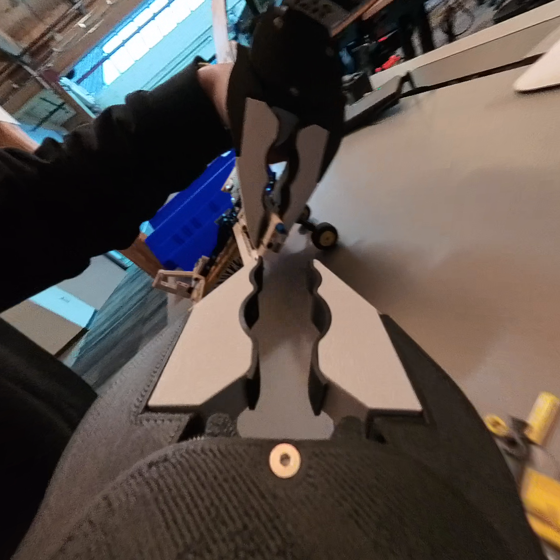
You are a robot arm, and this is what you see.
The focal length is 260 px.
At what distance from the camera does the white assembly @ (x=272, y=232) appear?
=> 19.5cm.
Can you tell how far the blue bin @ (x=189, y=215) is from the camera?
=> 46.9cm.
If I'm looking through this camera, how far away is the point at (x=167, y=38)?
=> 495.6cm.
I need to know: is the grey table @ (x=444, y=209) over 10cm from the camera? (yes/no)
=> Yes.
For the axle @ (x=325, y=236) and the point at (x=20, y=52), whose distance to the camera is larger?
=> The point at (x=20, y=52).
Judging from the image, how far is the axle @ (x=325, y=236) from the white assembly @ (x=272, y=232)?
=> 11.5cm.
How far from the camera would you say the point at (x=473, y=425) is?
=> 5.8cm.
